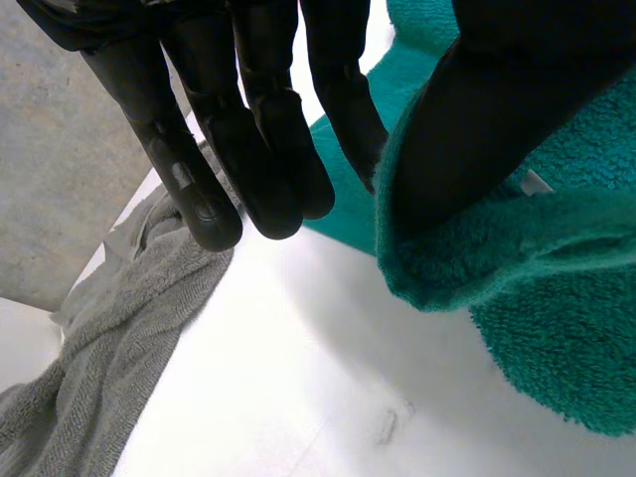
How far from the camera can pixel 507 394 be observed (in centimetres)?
15.1

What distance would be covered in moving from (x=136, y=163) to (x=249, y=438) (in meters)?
0.52

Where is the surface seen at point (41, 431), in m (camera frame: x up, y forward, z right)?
(-0.155, 0.315, -0.226)

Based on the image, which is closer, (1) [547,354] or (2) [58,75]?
(1) [547,354]

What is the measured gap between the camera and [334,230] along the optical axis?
0.841 feet

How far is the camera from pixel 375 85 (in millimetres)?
289

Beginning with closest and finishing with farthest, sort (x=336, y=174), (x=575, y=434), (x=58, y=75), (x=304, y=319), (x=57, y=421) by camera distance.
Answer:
(x=575, y=434) < (x=304, y=319) < (x=336, y=174) < (x=57, y=421) < (x=58, y=75)

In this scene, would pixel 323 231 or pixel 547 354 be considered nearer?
pixel 547 354

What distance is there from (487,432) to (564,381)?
35mm

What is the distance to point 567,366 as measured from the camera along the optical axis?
0.459 feet

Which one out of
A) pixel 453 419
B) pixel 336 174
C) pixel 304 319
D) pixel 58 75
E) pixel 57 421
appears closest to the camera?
pixel 453 419

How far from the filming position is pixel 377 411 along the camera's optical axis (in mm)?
181

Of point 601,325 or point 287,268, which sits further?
point 287,268

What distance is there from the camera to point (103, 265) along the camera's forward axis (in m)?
0.48

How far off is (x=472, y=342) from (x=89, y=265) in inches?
24.04

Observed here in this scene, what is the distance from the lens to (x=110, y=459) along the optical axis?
0.967 feet

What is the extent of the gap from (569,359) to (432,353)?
2.13 inches

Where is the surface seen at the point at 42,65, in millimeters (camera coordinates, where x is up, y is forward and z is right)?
(232, 506, -362)

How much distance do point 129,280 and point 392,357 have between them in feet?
0.86

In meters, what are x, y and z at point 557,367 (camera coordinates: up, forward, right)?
(-0.046, 0.142, 0.088)

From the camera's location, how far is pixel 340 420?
19.1cm

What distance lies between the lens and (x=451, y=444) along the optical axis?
0.505 ft

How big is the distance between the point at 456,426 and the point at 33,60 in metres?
0.63
